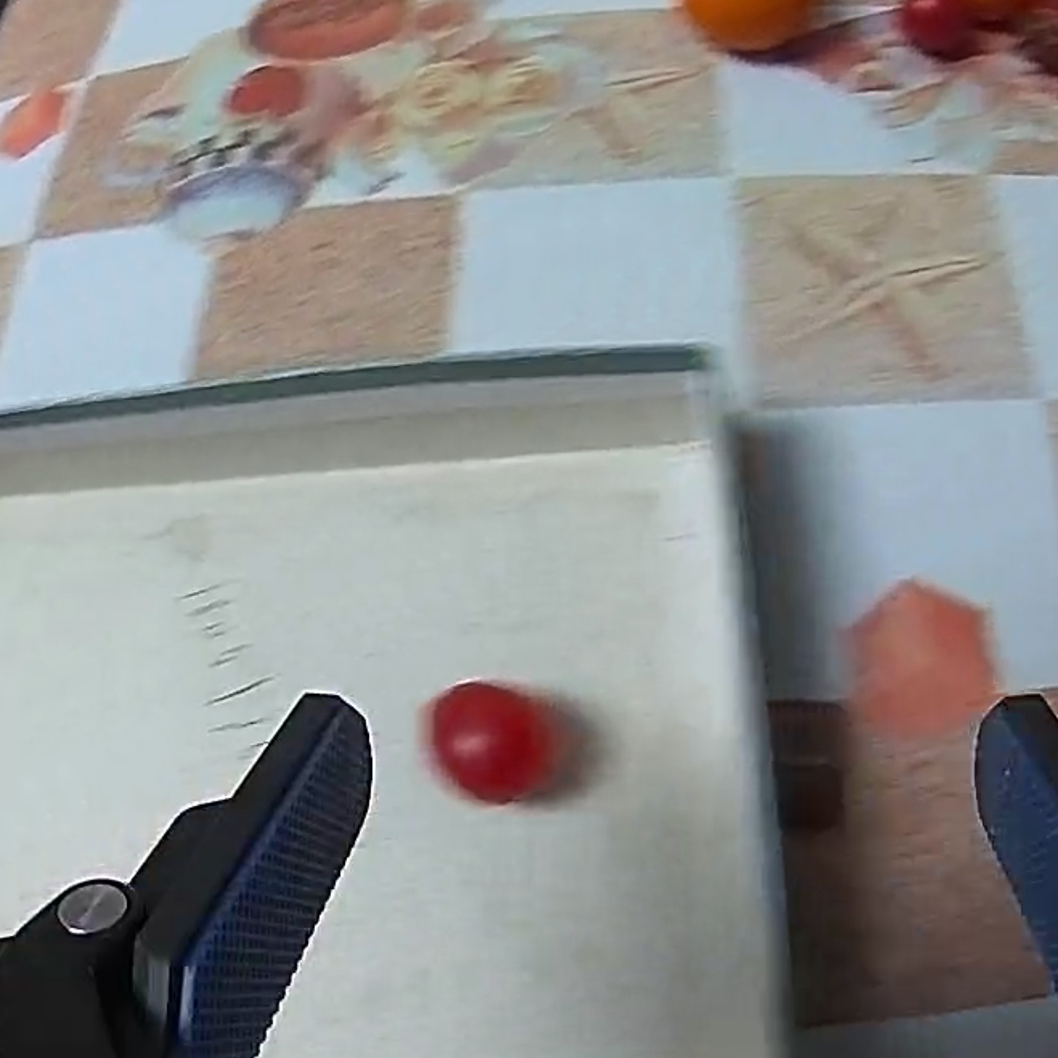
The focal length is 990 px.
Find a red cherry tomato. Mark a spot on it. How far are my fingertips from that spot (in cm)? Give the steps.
Where the fingertips would meet: pixel (669, 703), depth ≈ 13.1 cm
Red cherry tomato: pixel (496, 742), depth ≈ 16.5 cm
Ahead = object depth - fingertip depth = 16.5 - 13.1 = 3.4 cm
Right of the fingertips ≈ -3.0 cm
Down from the fingertips ≈ 1.7 cm
Distance = √(ahead² + right² + down²) = √(3.4² + (-3.0)² + 1.7²) = 4.8 cm
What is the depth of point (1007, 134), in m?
0.242
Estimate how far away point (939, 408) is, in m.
0.211
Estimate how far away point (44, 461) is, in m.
0.193
